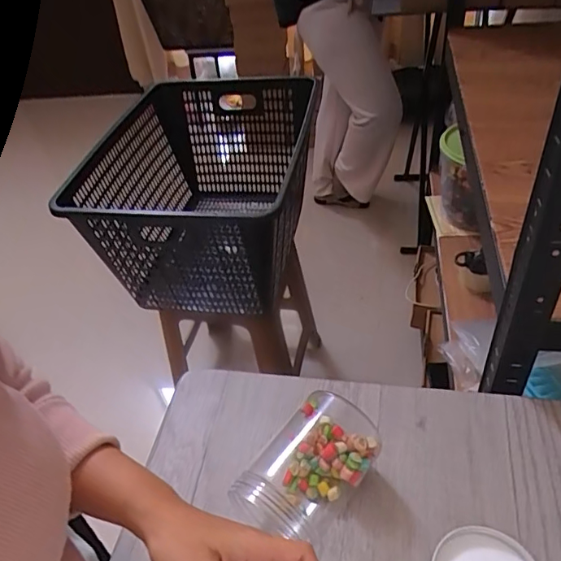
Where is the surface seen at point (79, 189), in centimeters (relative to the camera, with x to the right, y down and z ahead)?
(-42.2, -19.0, 106.3)

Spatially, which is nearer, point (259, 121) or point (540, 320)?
point (540, 320)

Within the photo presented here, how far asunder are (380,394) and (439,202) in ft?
2.806

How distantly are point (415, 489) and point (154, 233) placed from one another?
629 mm

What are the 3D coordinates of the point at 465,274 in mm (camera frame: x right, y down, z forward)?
(398, -13, 1090)

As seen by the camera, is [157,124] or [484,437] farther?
[157,124]

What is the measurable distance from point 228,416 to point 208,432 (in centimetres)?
2.9

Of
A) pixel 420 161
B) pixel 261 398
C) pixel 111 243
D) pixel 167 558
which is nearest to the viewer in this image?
pixel 167 558

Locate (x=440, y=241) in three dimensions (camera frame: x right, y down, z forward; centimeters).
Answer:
(40.4, -10.0, 128.2)

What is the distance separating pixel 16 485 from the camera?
25.2 cm

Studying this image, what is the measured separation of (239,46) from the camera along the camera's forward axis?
2.344m

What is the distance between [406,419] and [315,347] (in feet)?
3.579

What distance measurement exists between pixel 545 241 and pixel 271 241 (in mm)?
536

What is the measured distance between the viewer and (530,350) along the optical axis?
56.5 centimetres

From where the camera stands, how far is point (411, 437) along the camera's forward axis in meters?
0.548

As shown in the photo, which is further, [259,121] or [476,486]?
[259,121]

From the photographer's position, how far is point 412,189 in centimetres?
232.9

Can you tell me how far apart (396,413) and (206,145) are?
3.311ft

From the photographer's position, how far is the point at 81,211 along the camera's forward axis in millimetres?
895

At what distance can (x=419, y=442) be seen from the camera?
0.542m

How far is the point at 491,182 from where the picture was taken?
0.756 metres

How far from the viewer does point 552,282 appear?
1.617 feet

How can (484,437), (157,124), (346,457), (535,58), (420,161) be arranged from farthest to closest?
(420,161) > (157,124) > (535,58) > (484,437) > (346,457)
